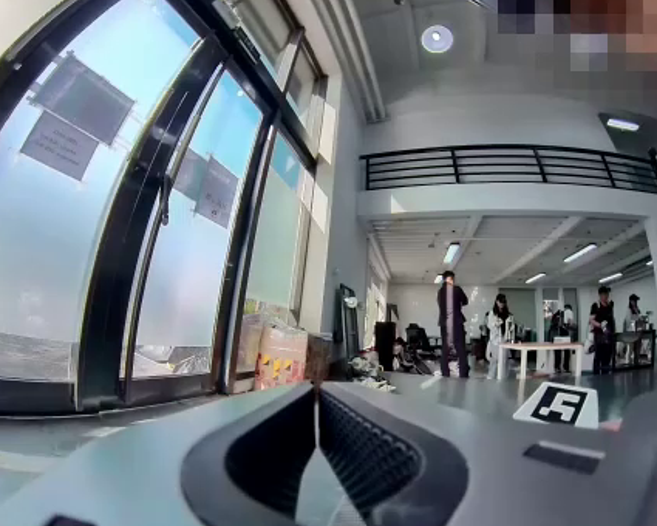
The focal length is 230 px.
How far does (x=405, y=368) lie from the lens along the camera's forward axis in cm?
458.7

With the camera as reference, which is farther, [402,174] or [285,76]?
[402,174]

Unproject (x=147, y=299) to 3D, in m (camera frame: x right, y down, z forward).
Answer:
(-0.914, 0.176, 0.976)

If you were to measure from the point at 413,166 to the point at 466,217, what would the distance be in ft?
4.109

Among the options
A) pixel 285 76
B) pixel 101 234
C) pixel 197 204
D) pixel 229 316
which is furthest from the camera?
pixel 285 76

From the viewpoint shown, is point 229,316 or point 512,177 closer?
point 229,316

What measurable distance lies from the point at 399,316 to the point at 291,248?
4497mm

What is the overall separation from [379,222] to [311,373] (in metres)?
3.361

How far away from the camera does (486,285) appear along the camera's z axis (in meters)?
6.286

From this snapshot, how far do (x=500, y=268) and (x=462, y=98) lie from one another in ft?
14.801

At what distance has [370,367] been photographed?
2.670m

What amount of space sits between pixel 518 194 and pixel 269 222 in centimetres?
362.6

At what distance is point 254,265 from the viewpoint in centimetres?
186.0

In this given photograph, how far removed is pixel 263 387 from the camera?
61.58 inches

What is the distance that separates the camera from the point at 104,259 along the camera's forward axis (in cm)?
76.7

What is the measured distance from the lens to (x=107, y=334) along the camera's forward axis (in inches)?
29.80

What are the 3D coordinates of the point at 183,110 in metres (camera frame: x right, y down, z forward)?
(-0.853, -0.931, 1.113)

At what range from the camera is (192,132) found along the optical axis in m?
1.145

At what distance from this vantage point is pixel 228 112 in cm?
149.3

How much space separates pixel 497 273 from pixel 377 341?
14.112ft

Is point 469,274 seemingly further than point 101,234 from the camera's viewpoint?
Yes

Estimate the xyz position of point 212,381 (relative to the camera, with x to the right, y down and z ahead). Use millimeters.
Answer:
(-774, 795, 1339)

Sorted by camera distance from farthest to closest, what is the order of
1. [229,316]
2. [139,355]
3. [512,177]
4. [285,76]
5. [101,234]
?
[512,177] → [285,76] → [229,316] → [139,355] → [101,234]
